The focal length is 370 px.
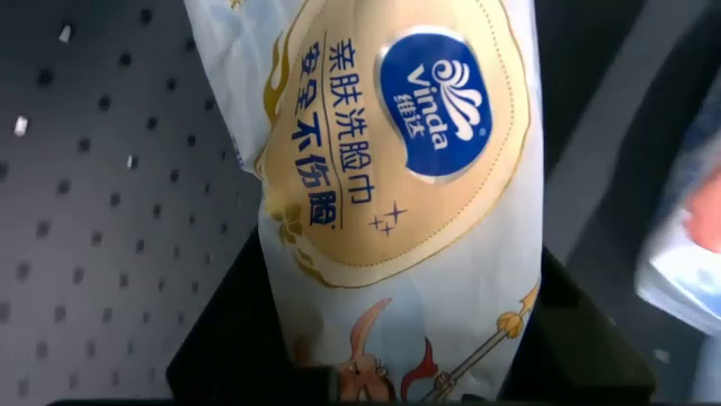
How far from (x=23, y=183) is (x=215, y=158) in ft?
0.310

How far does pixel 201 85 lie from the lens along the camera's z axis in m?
0.216

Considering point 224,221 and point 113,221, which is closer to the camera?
point 113,221

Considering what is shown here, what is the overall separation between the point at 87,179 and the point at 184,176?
0.161ft

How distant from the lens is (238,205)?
0.255 m

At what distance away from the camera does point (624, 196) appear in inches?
9.17

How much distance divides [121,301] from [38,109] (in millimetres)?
117

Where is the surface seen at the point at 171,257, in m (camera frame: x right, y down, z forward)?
(-0.121, 0.031, 0.237)

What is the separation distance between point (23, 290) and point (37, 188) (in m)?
0.057

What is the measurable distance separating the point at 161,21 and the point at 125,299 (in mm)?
164

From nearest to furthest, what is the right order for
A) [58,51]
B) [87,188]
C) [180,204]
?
[58,51] < [87,188] < [180,204]

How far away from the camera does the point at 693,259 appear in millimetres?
138

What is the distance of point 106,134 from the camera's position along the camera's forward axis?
0.194 metres

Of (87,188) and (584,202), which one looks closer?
(87,188)

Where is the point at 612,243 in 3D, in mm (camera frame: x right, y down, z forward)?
(159, 21, 229)

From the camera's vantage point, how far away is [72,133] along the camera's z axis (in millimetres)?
185

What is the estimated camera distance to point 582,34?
0.231m

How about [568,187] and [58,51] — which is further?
[568,187]

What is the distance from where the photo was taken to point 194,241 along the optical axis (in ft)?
0.799

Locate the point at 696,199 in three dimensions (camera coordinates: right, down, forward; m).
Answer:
(0.137, -0.004, 0.147)

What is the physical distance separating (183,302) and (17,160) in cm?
12.4

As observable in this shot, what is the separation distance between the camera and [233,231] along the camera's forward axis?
259 mm

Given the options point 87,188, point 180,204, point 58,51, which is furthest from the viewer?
point 180,204
